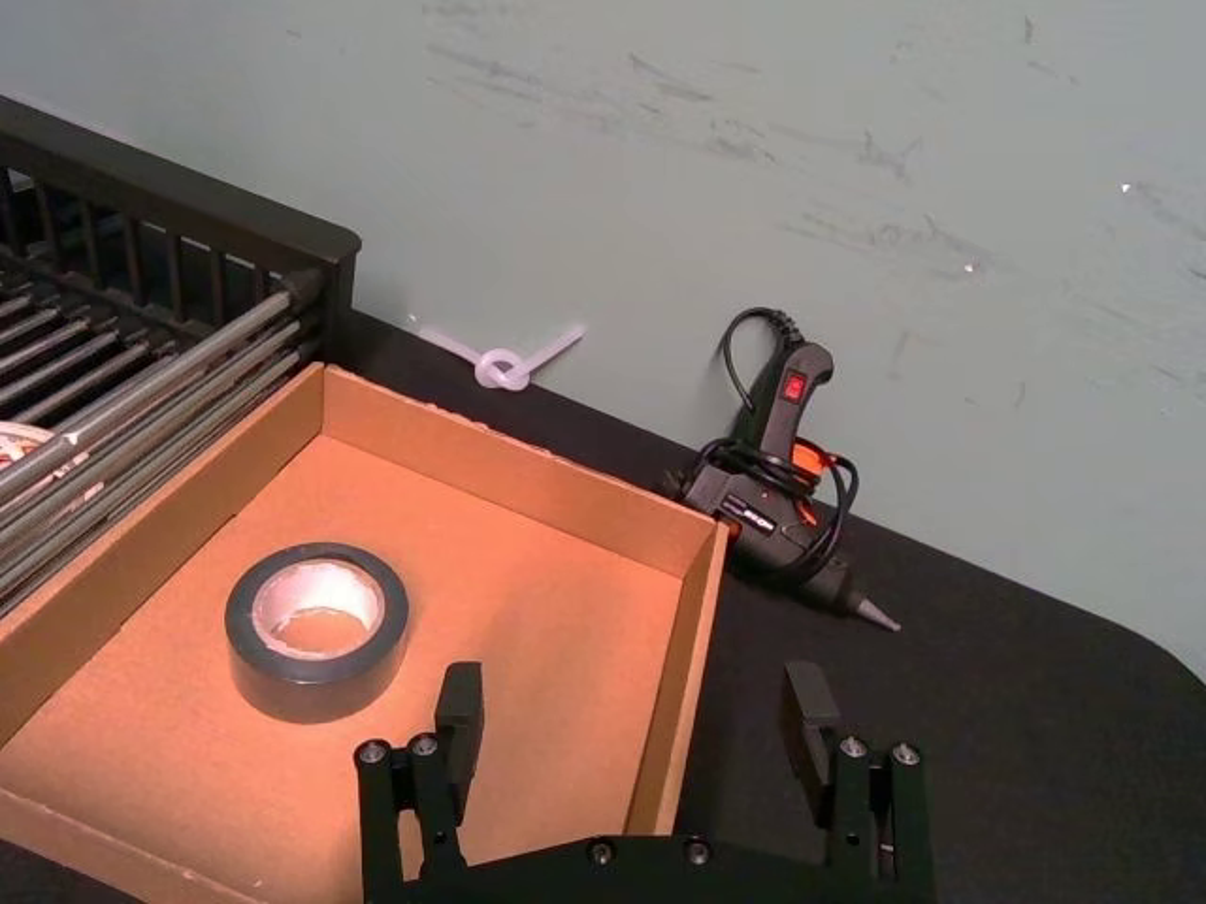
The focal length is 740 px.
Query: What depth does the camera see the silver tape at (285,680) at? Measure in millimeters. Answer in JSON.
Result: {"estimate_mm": 231}
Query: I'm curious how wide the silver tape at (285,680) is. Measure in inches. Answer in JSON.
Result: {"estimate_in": 2.2}
